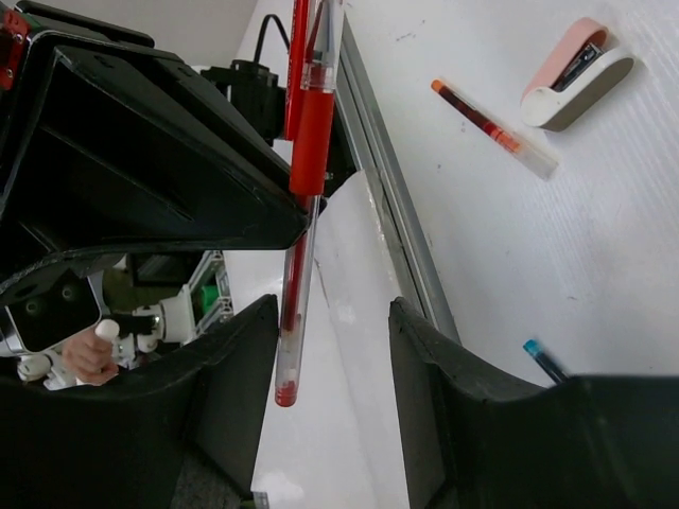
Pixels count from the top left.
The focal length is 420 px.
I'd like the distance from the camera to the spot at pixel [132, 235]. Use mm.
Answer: 132 mm
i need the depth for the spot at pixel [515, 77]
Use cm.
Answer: 31.0 cm
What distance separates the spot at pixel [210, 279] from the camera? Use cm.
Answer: 96.2 cm
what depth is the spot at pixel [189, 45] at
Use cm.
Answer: 72.6 cm
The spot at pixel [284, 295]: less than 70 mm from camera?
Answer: no
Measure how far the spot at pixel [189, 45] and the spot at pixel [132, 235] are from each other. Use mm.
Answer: 726 mm
